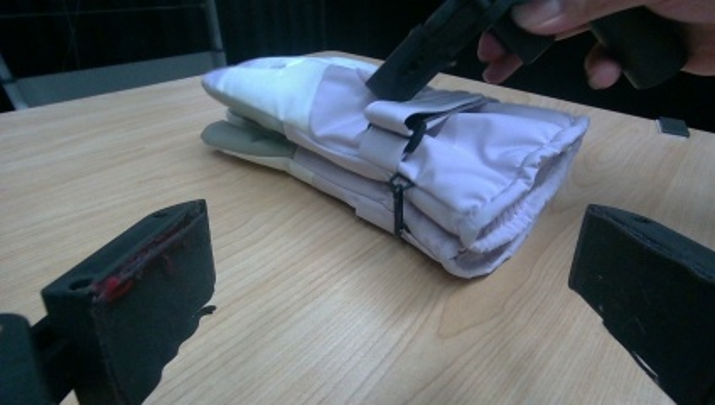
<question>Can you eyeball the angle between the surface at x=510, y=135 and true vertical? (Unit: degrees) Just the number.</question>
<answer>58</answer>
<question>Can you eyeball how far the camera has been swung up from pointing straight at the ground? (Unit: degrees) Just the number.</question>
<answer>57</answer>
